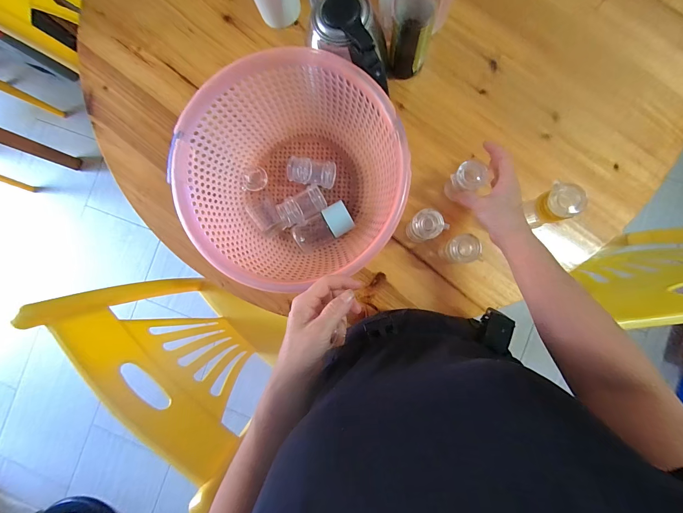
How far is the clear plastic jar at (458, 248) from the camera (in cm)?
49.5
